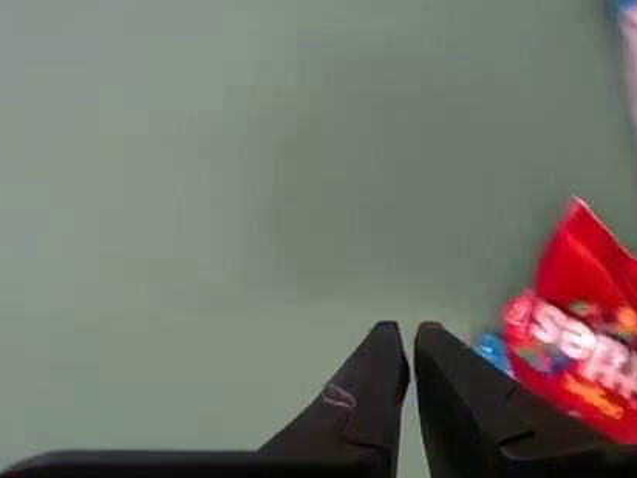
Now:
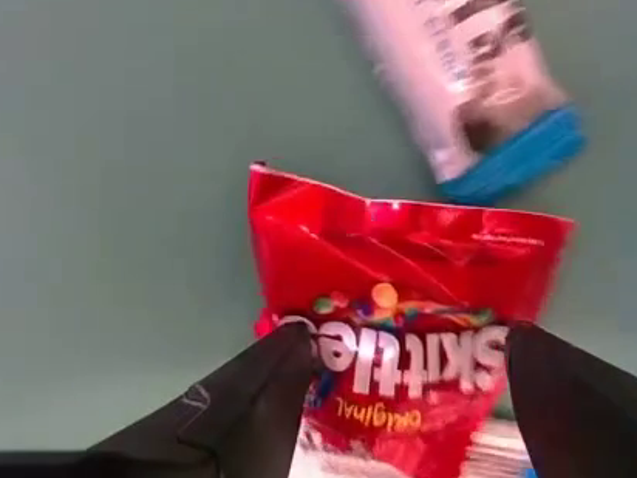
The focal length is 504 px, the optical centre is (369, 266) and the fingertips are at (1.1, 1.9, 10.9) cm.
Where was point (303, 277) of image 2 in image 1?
[573, 281]
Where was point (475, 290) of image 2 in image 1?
out of view
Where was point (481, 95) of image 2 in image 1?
out of view
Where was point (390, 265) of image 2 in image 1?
[633, 301]
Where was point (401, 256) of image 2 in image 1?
out of view
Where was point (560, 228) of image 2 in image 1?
out of view
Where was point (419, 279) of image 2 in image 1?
out of view
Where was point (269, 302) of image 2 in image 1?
[537, 288]
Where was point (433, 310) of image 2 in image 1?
out of view
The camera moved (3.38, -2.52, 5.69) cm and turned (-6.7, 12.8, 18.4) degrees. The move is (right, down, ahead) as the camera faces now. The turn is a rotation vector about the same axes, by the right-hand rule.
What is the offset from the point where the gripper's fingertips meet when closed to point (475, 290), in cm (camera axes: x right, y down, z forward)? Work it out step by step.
Match in image 1: out of view, so can't triangulate
Depth by eye ≈ 11.4 cm
Right of the camera = (x − centre x) × depth ÷ focal length = (475 − 369) × 11.4 ÷ 504 = 2.4 cm
Down from the camera = (y − centre y) × depth ÷ focal length = (290 − 266) × 11.4 ÷ 504 = 0.5 cm
From the fingertips = (right, down, depth) − fingertips = (2.4, 0.5, 11.4) − (1.1, 1.9, 10.9) = (1.3, -1.4, 0.5) cm
Between the fingers? maybe
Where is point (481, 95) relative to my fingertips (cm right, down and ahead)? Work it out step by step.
Match in image 1: out of view, so can't triangulate
Depth by eye ≈ 11.2 cm
Right of the camera = (x − centre x) × depth ÷ focal length = (481 − 369) × 11.2 ÷ 504 = 2.5 cm
Down from the camera = (y − centre y) × depth ÷ focal length = (95 − 266) × 11.2 ÷ 504 = -3.8 cm
From the fingertips = (right, down, depth) − fingertips = (2.5, -3.8, 11.2) − (1.1, 1.9, 10.9) = (1.4, -5.7, 0.3) cm
Between the fingers? no
